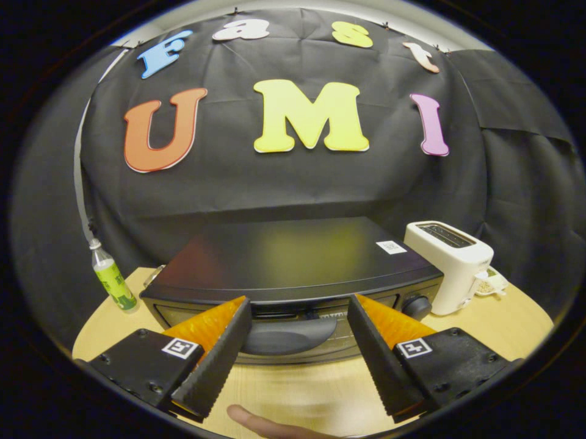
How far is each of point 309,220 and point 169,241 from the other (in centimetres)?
45.2

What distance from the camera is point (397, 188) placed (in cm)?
57.6

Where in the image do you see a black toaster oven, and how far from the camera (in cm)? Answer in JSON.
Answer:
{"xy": [296, 259], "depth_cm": 21.9}

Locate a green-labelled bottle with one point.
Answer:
(113, 279)

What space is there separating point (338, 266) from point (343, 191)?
400mm

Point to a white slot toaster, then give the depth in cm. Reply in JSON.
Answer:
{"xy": [452, 263], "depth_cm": 24.5}

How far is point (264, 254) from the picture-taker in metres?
0.23

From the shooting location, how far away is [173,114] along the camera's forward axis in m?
0.47

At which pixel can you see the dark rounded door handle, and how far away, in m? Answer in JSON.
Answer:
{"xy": [289, 335], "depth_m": 0.127}

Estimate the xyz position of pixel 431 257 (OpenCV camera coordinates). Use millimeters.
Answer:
(259, 79, 302)

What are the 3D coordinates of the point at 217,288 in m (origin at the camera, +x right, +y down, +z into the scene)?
(-0.071, 0.072, 0.165)

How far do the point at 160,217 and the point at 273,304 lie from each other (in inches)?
21.13

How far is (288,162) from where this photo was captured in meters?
0.54

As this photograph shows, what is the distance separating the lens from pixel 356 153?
21.76 inches

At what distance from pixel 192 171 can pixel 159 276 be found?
1.396 ft

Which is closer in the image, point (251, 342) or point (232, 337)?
point (232, 337)

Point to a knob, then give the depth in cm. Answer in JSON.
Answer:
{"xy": [416, 305], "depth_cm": 15.9}

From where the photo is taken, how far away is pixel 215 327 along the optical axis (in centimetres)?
9.5

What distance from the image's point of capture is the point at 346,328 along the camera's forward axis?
0.17 m

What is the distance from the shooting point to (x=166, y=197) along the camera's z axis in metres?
0.51

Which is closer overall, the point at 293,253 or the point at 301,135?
the point at 293,253

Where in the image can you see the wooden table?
(302, 390)

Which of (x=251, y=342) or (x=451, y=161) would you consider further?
(x=451, y=161)
